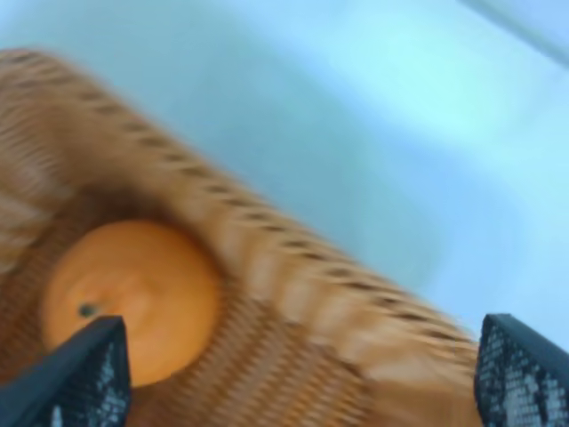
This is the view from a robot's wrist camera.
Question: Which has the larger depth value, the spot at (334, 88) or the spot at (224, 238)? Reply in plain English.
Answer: The farther one is the spot at (334, 88).

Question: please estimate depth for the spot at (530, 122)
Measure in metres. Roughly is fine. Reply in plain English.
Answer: The camera is 0.33 metres from the spot at (530, 122).

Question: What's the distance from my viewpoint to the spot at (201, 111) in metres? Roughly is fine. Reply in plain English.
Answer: It's roughly 0.32 metres from the lens.

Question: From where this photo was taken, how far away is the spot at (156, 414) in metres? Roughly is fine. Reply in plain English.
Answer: Maybe 0.31 metres.

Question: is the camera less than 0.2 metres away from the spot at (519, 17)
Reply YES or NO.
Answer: NO.

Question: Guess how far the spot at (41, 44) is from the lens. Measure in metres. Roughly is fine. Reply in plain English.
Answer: It's roughly 0.33 metres from the lens.

